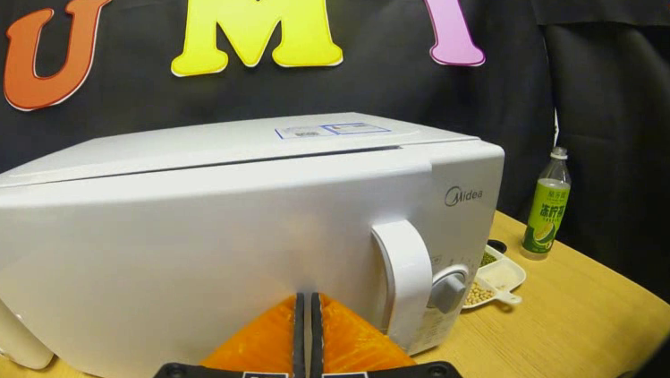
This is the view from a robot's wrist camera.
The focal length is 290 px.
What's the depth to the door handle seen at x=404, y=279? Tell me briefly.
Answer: Somewhere near 4.9 inches.
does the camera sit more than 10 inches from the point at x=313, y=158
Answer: No
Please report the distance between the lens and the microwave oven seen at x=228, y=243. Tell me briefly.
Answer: Depth: 4.7 inches.
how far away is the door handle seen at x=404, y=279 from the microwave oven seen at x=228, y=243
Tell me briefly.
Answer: About 3.2 inches.
